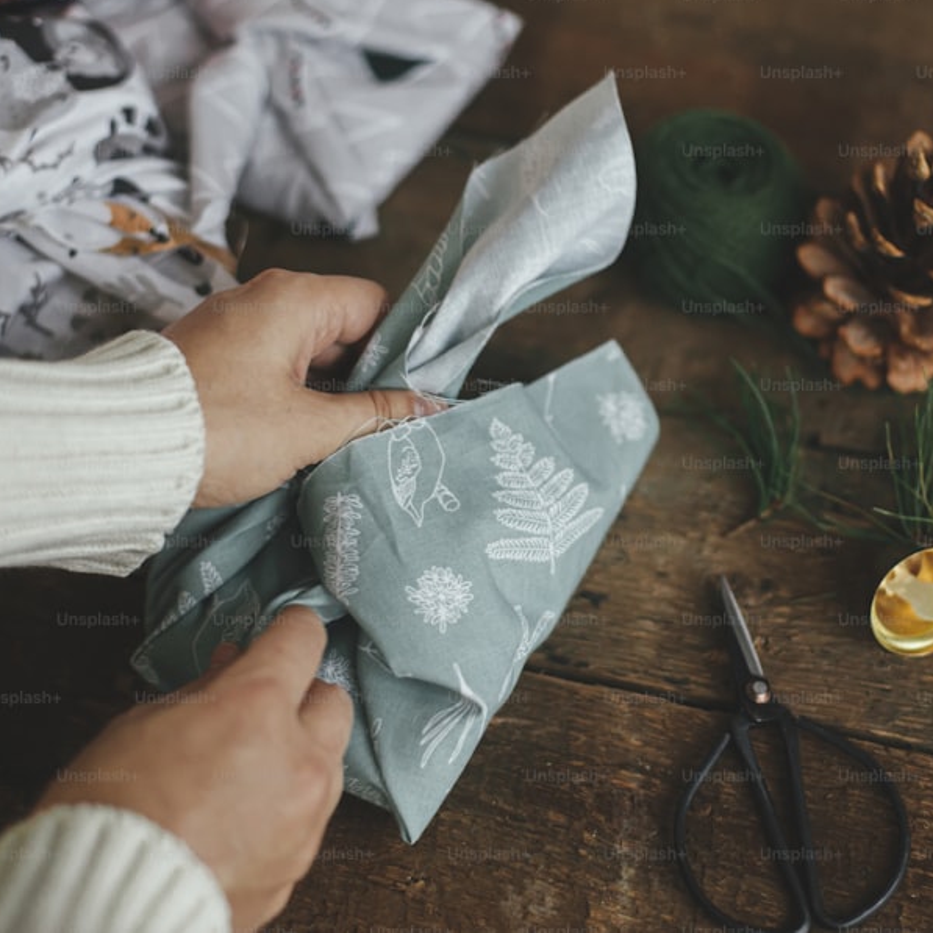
Prompt: what length is the white patterned fabric gift located at (441, 485)
Give it in mm.
Response: Approx. 296 millimeters

Prompt: Before I do anything, I need to know how wide the green twine ball located at (716, 213) is. Give it in mm.
Response: Approx. 80 millimeters

Prompt: How much distance separates the camera from the pine cone (mm)?
Response: Approx. 649 millimeters

